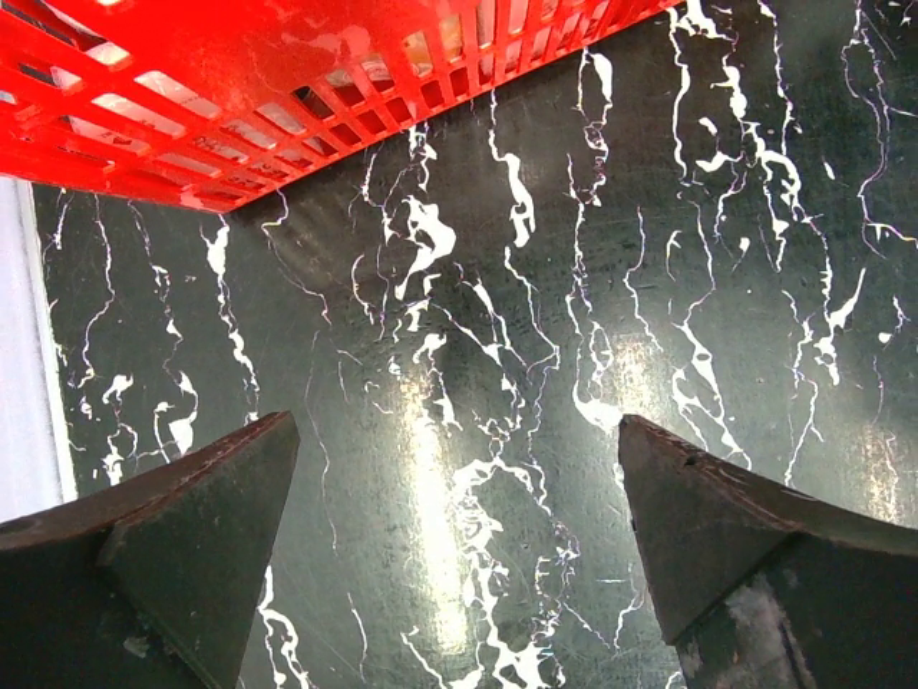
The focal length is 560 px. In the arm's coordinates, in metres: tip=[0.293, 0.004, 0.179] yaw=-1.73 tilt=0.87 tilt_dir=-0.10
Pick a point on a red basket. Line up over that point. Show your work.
Red basket: at (195, 104)
Going straight down, the gripper lands at: (478, 385)
Error right in the image: about -0.094 m
Error up in the image: about 0.103 m
Image right, in the arm's axes = (cos(yaw), sin(yaw)) = (cos(-1.73), sin(-1.73)) = (-0.159, -0.987)
Image up, in the arm's axes = (-sin(yaw), cos(yaw)) = (0.987, -0.159)
Move = error right * image right + error up * image up = -0.094 * (-0.159, -0.987) + 0.103 * (0.987, -0.159) = (0.117, 0.076) m
Goal = tip + move = (0.293, 0.004) + (0.117, 0.076) = (0.410, 0.080) m
Distance to move = sqrt(0.117^2 + 0.076^2) = 0.140 m
Already lined up (within 0.02 m)? 0.140 >= 0.02, so no
